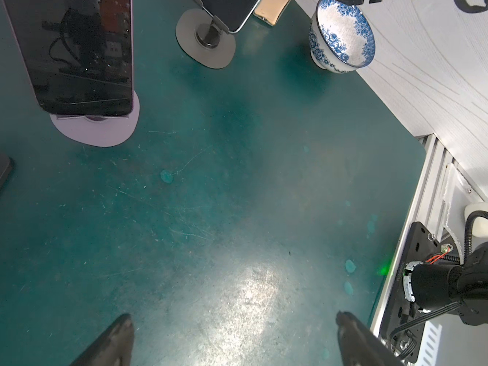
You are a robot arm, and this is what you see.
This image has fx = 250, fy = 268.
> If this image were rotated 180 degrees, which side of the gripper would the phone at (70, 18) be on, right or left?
Right.
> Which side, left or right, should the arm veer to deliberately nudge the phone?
Left.
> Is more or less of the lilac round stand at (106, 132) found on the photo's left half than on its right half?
More.
